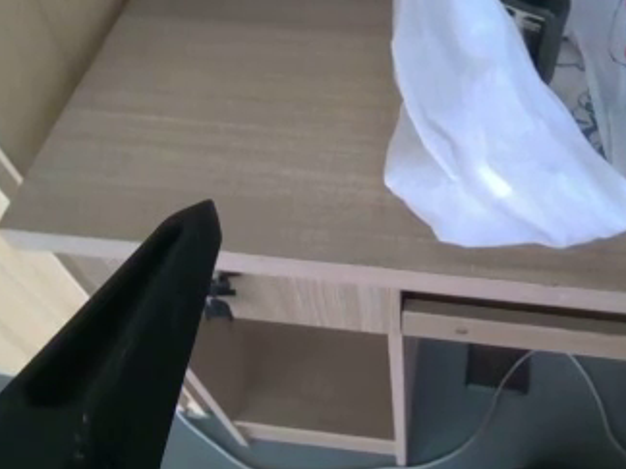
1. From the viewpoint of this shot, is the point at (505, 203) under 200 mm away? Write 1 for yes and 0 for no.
0
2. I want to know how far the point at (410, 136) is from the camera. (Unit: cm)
~45.8 cm.
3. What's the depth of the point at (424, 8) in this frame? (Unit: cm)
~45.4 cm.
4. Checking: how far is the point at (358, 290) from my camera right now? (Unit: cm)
~50.9 cm.
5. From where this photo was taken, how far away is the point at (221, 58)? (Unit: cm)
~59.3 cm.
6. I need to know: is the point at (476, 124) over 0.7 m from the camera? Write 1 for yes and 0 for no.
0
